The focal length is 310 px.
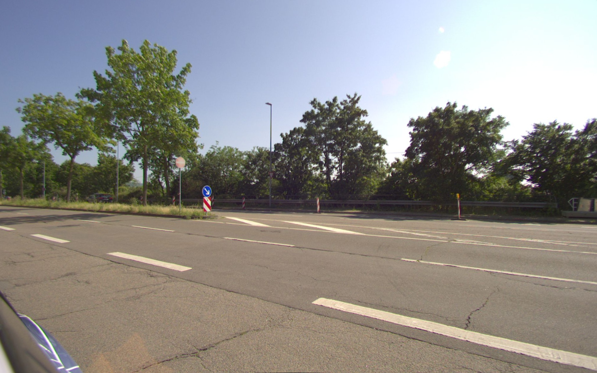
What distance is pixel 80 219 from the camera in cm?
1670

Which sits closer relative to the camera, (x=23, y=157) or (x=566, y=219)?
(x=566, y=219)

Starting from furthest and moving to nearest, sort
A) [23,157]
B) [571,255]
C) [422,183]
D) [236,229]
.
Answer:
[23,157] > [422,183] > [236,229] > [571,255]

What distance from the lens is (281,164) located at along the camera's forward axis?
3172 centimetres

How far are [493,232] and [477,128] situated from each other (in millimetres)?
13930

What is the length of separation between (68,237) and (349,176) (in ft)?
82.7

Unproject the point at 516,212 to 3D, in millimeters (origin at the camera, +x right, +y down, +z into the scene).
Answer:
(13899, 1645, 19420)

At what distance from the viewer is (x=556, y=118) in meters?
20.3

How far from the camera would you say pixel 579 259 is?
611 cm

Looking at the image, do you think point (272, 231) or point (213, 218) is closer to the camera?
point (272, 231)

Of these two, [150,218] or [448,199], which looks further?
[448,199]

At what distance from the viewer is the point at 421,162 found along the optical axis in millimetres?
23941

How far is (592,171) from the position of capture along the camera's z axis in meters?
18.0

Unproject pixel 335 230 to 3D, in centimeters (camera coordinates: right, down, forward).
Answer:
(145, 152, 1090)

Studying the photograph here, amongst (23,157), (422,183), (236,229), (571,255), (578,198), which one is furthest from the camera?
(23,157)

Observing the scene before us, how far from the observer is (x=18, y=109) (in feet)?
91.5

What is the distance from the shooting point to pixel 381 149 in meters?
27.5

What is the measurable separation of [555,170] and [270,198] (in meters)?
24.8

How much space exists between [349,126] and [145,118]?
1662 cm

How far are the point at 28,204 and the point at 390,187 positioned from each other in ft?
123

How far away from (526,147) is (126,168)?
53035 mm

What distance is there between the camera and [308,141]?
28.6 metres

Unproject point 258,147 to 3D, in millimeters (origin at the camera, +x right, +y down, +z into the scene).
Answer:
(-3927, -4048, 34167)
